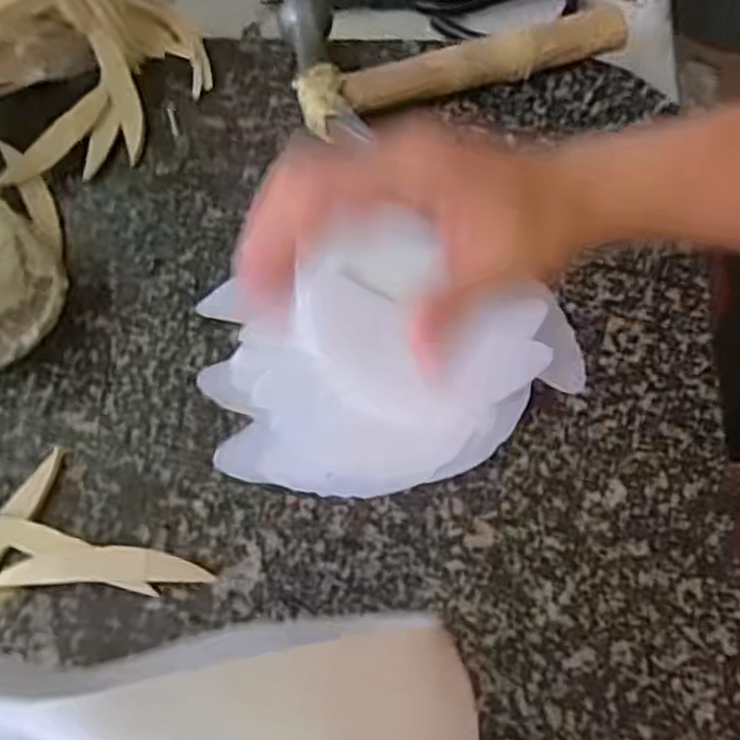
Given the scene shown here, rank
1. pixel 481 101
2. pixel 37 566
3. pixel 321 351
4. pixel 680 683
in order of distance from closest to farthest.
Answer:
pixel 680 683
pixel 37 566
pixel 321 351
pixel 481 101

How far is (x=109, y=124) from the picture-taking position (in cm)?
44.8

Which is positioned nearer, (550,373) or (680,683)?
(680,683)

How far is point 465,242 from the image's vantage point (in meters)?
0.27

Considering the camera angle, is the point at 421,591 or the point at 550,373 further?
the point at 550,373

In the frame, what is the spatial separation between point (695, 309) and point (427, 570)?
0.18 meters

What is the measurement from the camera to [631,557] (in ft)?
1.03

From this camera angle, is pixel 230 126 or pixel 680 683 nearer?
pixel 680 683

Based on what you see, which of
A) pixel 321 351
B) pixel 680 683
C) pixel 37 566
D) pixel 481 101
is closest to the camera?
pixel 680 683

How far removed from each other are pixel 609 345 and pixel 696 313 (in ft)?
0.15

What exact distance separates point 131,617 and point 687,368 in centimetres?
27.1

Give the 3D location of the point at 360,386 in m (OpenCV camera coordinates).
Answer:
(-0.002, 0.011, 0.359)

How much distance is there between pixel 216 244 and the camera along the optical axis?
1.351ft

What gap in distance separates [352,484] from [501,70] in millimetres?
243

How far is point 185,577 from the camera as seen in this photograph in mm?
325

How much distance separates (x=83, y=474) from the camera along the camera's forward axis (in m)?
0.36

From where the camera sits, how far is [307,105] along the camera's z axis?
0.42 metres

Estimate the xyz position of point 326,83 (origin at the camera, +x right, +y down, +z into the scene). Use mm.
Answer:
(-19, -143, 421)

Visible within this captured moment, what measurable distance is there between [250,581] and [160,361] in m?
0.12

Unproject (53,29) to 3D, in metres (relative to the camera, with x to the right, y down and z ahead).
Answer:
(-0.163, -0.174, 0.451)

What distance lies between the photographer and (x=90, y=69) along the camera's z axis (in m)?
0.46

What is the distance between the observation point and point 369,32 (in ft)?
1.69

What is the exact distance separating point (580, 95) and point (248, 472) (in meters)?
0.28
